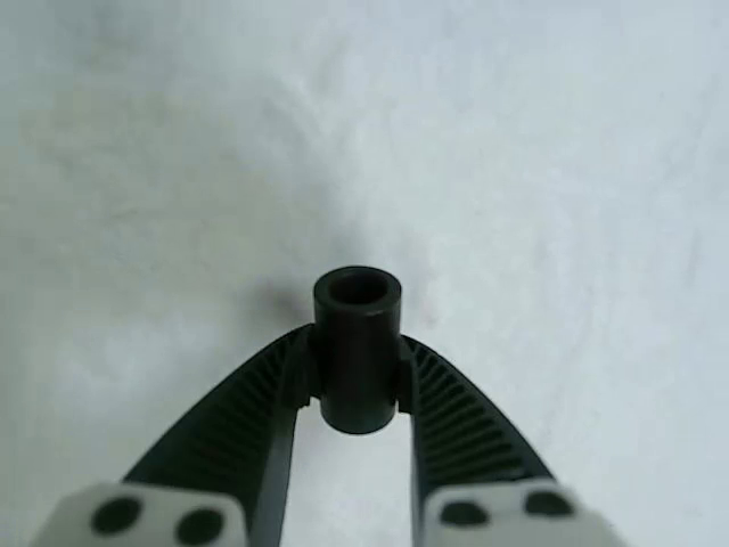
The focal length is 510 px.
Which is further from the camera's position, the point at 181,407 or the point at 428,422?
the point at 181,407

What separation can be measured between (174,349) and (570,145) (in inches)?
4.71

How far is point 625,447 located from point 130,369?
5.67 inches

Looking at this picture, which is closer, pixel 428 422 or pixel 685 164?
pixel 428 422

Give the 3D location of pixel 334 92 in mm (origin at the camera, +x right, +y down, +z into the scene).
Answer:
(-10, -46, 131)

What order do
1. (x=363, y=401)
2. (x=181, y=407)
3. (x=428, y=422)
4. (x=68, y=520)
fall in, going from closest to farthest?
(x=68, y=520)
(x=428, y=422)
(x=363, y=401)
(x=181, y=407)

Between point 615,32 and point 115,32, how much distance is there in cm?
12.6

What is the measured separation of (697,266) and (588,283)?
0.103 ft

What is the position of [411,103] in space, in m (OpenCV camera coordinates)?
(0.009, -0.044, 0.133)

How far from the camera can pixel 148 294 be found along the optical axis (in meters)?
0.137

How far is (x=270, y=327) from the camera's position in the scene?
0.141m

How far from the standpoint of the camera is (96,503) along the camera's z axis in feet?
0.242

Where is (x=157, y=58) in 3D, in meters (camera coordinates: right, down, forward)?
(-0.054, -0.053, 0.127)

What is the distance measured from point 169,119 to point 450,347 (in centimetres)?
9.6

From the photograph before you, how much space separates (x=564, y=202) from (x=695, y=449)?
0.284 feet

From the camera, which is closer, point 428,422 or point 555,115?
point 428,422

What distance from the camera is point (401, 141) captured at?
0.441ft

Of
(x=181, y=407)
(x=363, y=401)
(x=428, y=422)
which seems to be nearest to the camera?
(x=428, y=422)

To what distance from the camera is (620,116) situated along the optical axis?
0.137 metres

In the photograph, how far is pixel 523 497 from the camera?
7.7cm

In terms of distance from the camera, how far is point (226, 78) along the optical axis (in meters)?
0.129

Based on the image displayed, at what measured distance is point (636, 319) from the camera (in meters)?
0.147

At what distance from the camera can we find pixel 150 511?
73 mm
